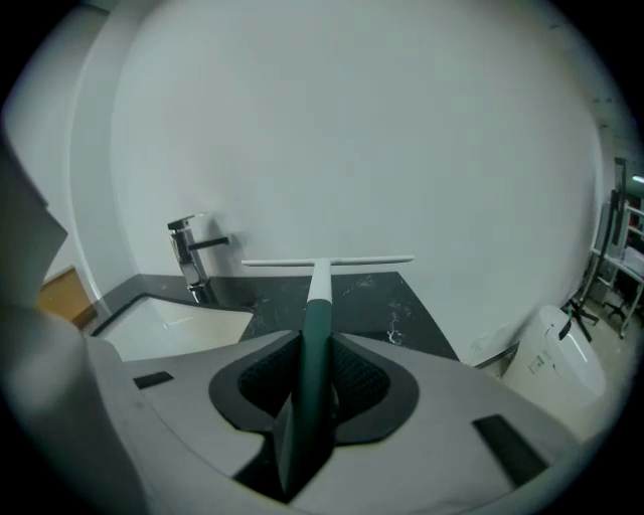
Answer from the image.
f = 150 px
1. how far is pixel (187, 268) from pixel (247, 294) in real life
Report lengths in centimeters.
16.9 cm
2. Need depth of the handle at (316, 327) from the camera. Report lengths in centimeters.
10.5 cm
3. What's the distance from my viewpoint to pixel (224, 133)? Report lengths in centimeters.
22.3 cm
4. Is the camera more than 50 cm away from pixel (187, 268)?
no
